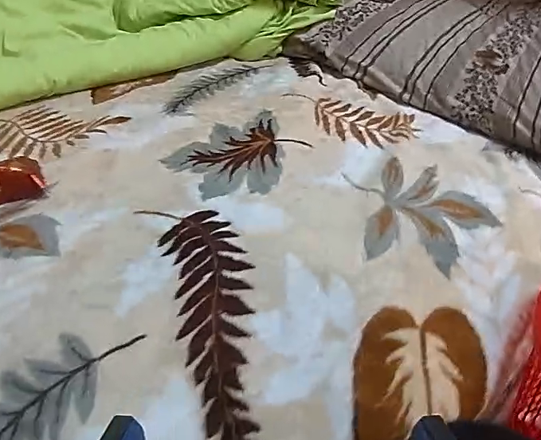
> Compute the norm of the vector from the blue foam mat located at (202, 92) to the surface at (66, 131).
Not in the image.
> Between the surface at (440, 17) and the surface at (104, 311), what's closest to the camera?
The surface at (104, 311).
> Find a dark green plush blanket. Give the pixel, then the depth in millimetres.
Not visible.
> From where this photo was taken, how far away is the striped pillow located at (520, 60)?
~584 mm.
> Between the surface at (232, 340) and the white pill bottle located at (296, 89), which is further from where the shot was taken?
Not in this picture.
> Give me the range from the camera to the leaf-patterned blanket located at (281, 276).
~323 mm.
